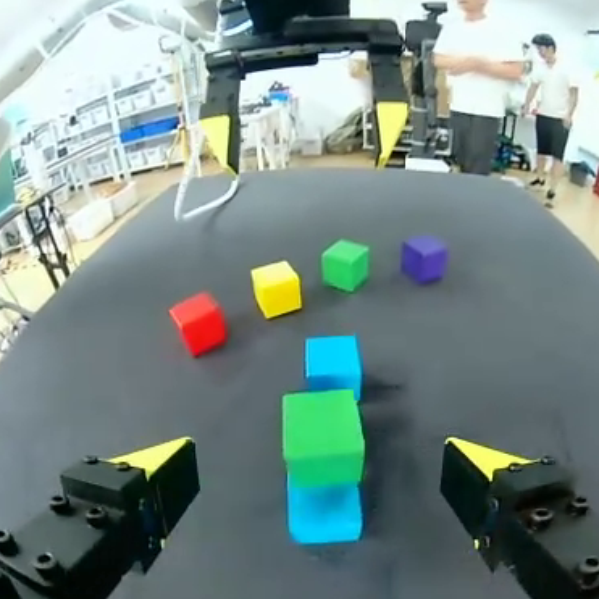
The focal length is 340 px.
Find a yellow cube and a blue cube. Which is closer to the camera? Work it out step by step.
Yellow cube: pixel (276, 280), depth ~ 25.7 cm
Blue cube: pixel (330, 359), depth ~ 19.3 cm
Depths: 19.3 < 25.7
Closer to the camera: blue cube
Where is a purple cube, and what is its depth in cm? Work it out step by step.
Position in the image: (423, 255)
Endpoints: (402, 259), (446, 259)
Span in the image = 446 - 402 = 44 px
True span ~ 4.0 cm
Distance = focal length * true span / span in the image = 340 * 4.0 / 44 = 30.9 cm
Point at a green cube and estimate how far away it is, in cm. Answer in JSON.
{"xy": [323, 439], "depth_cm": 12.2}
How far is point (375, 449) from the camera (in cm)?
17.9
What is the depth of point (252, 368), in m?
0.23
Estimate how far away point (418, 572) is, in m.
0.12
